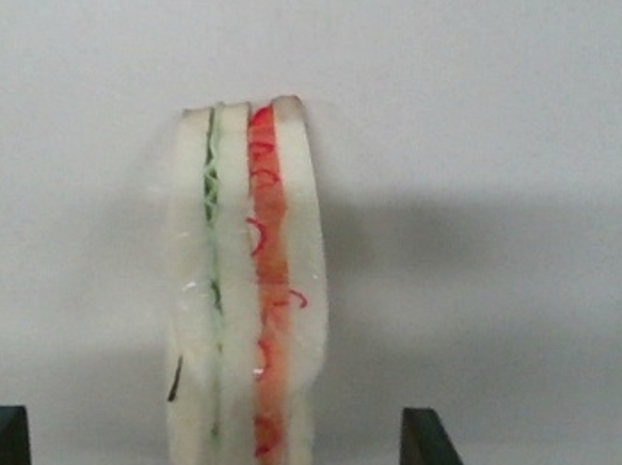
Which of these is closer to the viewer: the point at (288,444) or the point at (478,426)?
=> The point at (288,444)
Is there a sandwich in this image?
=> Yes
